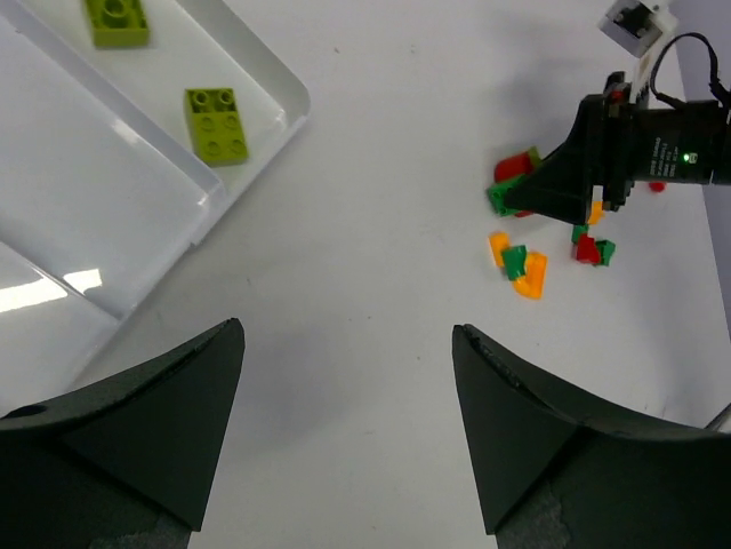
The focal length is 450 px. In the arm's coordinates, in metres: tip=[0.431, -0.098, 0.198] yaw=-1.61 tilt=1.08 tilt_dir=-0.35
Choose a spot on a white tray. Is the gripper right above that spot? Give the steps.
White tray: at (290, 103)
Going straight down, the gripper lands at: (223, 327)
Gap right in the image ≈ 0.037 m
Gap up in the image ≈ 0.164 m
Image right, in the arm's axes = (cos(yaw), sin(yaw)) = (cos(-1.61), sin(-1.61)) = (-0.039, -0.999)
Image up, in the arm's axes = (-sin(yaw), cos(yaw)) = (0.999, -0.039)
Move = gap right · image right + gap up · image up = 0.037 · (-0.039, -0.999) + 0.164 · (0.999, -0.039) = (0.162, -0.043) m
Goal = tip + move = (0.431, -0.098) + (0.162, -0.043) = (0.593, -0.141) m
Length of the move = √(0.162² + (-0.043)²) = 0.168 m
Lined up (within 0.02 m)? 0.168 ≥ 0.02, so no
